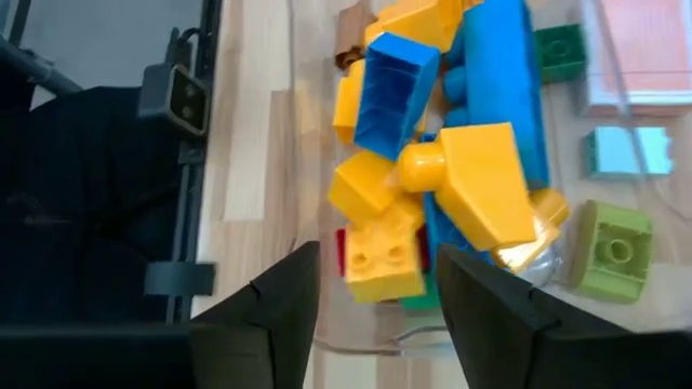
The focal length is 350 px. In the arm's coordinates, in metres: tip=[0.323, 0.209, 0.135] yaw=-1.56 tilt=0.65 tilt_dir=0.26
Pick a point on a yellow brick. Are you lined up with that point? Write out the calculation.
Yellow brick: pixel (383, 254)
Where the gripper would land, going straight down: (395, 272)
Error right in the image: about -0.007 m
Error up in the image: about 0.011 m
Image right, in the arm's axes = (cos(yaw), sin(yaw)) = (cos(-1.56), sin(-1.56)) = (0.011, -1.000)
Image up, in the arm's axes = (-sin(yaw), cos(yaw)) = (1.000, 0.011)
Move = error right * image right + error up * image up = -0.007 * (0.011, -1.000) + 0.011 * (1.000, 0.011) = (0.011, 0.007) m
Target = tip + move = (0.323, 0.209) + (0.011, 0.007) = (0.334, 0.216) m
Distance to move = sqrt(0.011^2 + 0.007^2) = 0.013 m
Lined up (within 0.02 m)? 0.013 < 0.02, so yes
